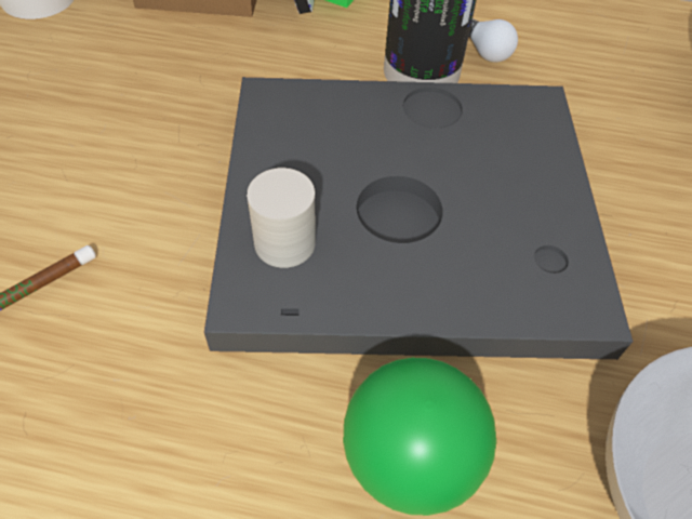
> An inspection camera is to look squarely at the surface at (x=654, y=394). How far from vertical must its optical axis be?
approximately 50 deg
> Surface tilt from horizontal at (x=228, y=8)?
approximately 90 deg
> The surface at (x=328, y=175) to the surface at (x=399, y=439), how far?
approximately 18.1 cm
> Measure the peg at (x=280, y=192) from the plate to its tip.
approximately 4.2 cm
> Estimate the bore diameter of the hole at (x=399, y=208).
approximately 5.0 cm
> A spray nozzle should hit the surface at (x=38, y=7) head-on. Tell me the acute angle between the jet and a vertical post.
approximately 83 deg
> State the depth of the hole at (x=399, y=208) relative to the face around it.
approximately 1.3 cm
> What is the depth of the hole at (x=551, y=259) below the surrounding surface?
approximately 0.4 cm
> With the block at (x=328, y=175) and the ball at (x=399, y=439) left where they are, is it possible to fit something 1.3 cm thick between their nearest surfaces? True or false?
true
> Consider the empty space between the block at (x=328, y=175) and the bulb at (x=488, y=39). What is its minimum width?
approximately 4.0 cm
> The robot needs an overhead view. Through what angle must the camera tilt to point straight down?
approximately 35 deg
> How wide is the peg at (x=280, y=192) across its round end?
approximately 3.3 cm
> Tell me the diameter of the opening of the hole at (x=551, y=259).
approximately 1.9 cm
